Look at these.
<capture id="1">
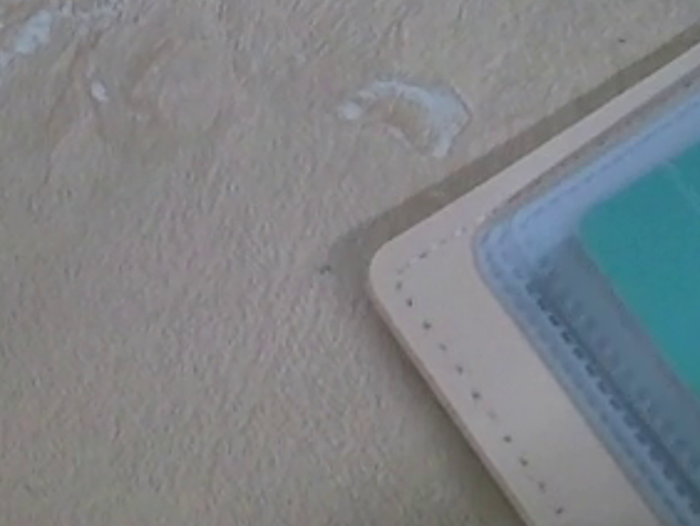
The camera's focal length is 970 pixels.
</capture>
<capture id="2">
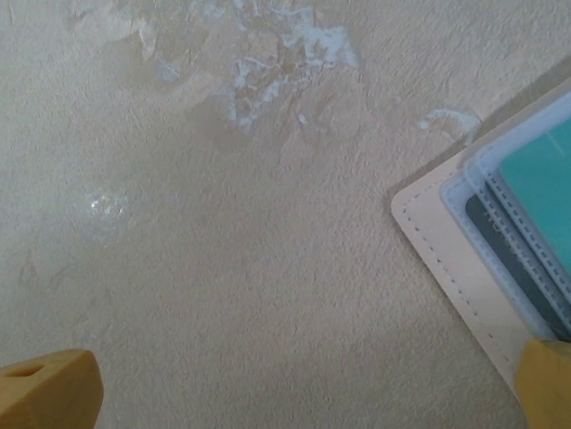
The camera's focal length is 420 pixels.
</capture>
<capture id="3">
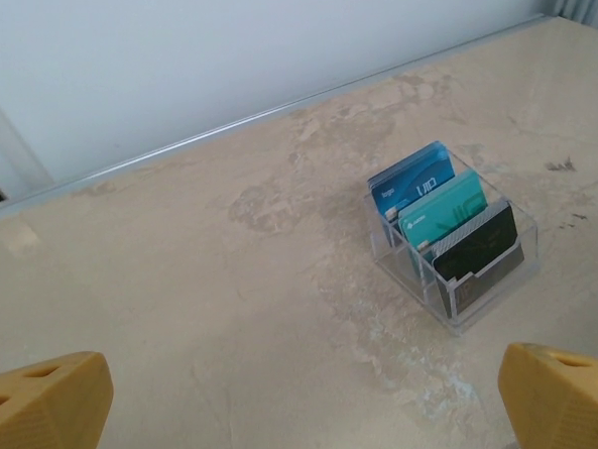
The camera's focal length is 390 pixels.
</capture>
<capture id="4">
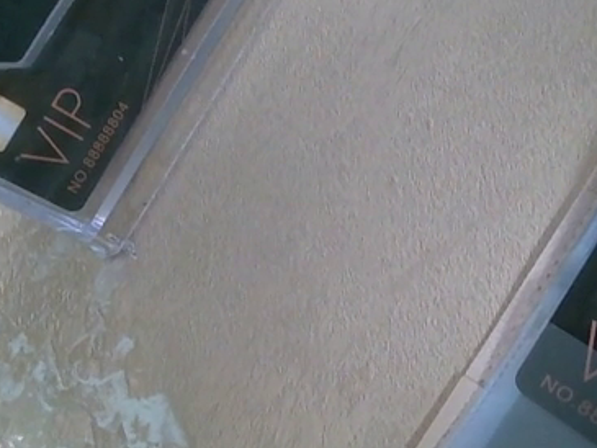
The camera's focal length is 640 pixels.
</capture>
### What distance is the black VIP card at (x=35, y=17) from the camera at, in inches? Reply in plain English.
Around 5.3 inches.

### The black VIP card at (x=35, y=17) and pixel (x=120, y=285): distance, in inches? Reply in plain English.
Close to 2.5 inches.

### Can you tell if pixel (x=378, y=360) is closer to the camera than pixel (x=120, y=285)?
Yes.

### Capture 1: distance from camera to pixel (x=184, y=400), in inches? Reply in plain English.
I'd estimate 4.7 inches.

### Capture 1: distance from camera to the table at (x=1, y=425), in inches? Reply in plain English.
Roughly 4.7 inches from the viewpoint.

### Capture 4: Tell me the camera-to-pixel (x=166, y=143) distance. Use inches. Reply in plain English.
About 6.4 inches from the camera.

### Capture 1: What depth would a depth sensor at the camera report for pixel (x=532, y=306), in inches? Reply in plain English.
Approximately 4.6 inches.

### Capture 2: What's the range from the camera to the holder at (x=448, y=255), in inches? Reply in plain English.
Approximately 4.1 inches.

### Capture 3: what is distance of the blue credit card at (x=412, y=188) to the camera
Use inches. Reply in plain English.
Looks like 13.1 inches.

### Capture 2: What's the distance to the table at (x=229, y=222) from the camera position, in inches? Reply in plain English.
Depth: 4.9 inches.

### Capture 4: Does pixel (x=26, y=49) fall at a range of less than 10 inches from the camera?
Yes.

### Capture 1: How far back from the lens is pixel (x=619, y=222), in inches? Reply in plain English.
The depth is 4.5 inches.

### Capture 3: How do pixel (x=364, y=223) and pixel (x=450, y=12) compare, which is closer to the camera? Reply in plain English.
Going with pixel (x=364, y=223).

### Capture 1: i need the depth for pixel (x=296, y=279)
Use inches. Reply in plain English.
4.8 inches, roughly.

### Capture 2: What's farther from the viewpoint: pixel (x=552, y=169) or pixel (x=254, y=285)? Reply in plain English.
Pixel (x=254, y=285) sits farther back.

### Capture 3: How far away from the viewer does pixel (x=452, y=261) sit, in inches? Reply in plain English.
11.7 inches.

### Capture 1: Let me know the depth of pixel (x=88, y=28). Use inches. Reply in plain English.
Somewhere near 5.1 inches.

